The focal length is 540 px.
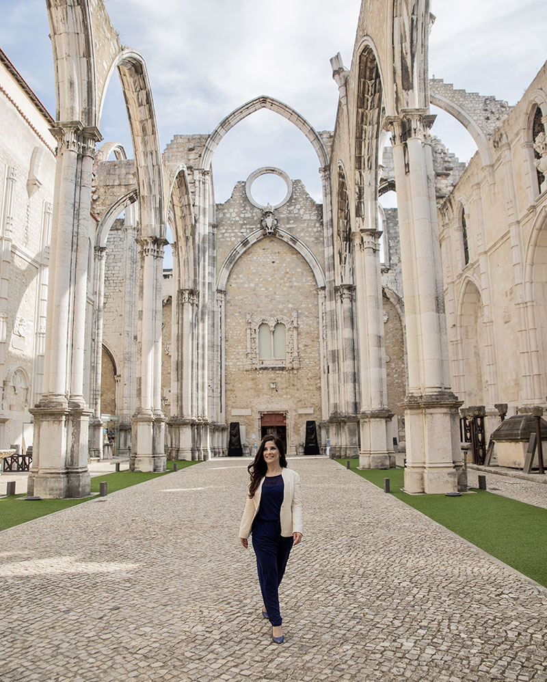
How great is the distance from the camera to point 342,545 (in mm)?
5059

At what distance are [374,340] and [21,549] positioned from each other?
10174 millimetres

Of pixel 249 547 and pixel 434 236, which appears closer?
pixel 249 547

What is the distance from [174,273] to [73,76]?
38.7 ft

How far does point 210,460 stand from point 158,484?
1020 cm

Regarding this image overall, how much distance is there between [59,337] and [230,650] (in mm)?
7505

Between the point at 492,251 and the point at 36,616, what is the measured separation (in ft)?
54.1

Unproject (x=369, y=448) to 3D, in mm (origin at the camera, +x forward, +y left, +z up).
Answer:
(13844, -2479, -2779)

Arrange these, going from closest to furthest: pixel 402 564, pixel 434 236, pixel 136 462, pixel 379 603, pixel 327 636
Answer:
pixel 327 636 < pixel 379 603 < pixel 402 564 < pixel 434 236 < pixel 136 462

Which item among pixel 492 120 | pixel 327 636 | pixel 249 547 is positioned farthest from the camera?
pixel 492 120

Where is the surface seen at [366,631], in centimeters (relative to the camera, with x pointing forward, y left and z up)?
(289, -50, -157)

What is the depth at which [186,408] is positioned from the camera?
2005 centimetres

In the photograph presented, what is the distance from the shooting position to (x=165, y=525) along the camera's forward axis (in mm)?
6312

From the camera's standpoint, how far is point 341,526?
600 centimetres

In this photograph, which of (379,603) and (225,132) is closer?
(379,603)

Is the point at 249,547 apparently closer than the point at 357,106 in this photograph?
Yes

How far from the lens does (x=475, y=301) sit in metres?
19.7

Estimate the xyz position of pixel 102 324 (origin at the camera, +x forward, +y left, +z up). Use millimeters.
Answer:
(24031, 7643, 751)

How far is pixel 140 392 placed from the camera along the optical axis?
1465 cm

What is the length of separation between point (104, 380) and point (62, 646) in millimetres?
24849

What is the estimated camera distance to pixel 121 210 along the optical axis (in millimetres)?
22391

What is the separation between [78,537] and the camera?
5.63 meters

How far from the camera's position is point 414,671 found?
2.42 metres
